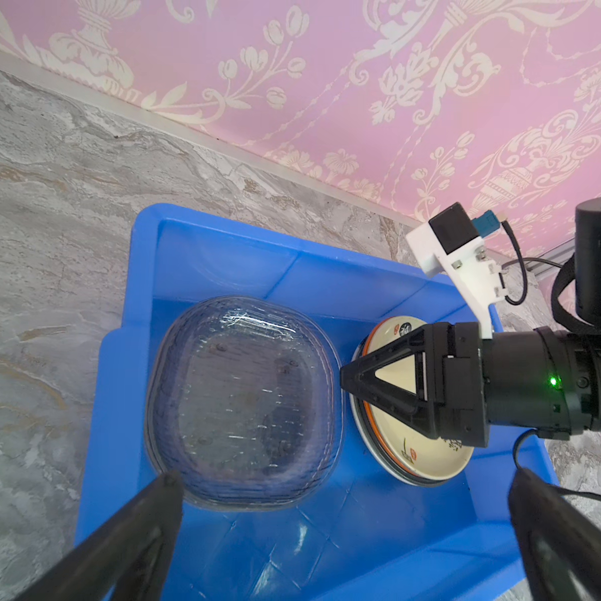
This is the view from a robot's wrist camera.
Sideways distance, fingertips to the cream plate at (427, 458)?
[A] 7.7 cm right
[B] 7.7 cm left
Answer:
A
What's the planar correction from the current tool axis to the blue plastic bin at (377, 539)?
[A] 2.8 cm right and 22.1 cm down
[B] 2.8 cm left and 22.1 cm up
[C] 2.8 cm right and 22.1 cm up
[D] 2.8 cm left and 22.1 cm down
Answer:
A
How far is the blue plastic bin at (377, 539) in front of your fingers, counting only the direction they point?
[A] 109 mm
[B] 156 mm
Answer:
A
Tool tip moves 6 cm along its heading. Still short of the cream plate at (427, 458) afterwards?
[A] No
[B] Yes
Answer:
B
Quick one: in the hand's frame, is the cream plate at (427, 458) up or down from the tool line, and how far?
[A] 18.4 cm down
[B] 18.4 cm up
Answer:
A
